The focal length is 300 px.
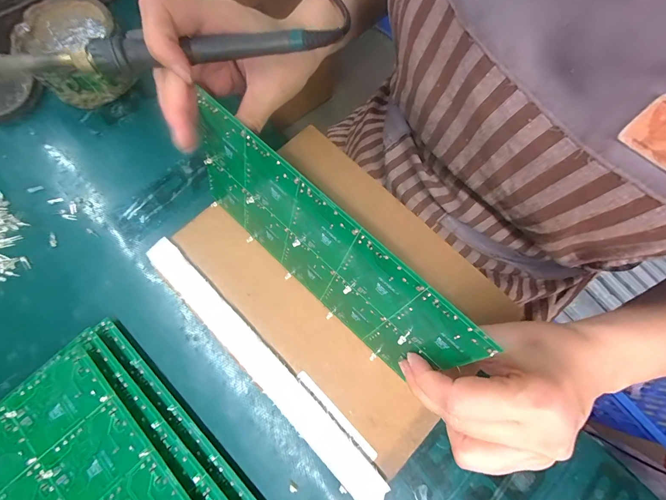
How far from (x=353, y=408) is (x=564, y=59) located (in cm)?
24.3

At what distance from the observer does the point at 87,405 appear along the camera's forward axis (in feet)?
0.67

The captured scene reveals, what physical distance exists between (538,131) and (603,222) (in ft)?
0.19

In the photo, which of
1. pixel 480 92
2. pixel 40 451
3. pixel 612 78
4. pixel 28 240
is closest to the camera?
pixel 612 78

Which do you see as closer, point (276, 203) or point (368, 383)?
point (276, 203)

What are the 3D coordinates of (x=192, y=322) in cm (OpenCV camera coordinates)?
(-11.5, 5.9, 24.8)

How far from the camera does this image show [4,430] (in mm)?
195

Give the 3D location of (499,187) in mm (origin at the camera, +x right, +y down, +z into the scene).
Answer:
(108, -41, 199)

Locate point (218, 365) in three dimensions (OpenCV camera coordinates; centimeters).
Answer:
(-9.1, 9.2, 24.0)

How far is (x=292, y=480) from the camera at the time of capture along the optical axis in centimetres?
21.8

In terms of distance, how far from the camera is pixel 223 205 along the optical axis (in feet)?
0.88

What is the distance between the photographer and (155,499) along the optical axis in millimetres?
188

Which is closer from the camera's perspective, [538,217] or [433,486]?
[538,217]

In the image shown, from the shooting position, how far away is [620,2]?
0.391ft

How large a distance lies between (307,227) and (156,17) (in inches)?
5.53

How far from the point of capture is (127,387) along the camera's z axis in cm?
21.6

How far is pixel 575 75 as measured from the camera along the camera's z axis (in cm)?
13.7

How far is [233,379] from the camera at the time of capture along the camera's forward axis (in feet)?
0.78

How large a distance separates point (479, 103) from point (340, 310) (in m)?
0.16

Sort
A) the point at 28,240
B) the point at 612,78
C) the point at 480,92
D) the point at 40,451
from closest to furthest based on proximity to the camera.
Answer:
the point at 612,78 < the point at 480,92 < the point at 40,451 < the point at 28,240

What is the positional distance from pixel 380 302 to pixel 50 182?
0.31 m

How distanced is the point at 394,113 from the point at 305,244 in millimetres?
173

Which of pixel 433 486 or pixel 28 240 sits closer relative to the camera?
pixel 433 486
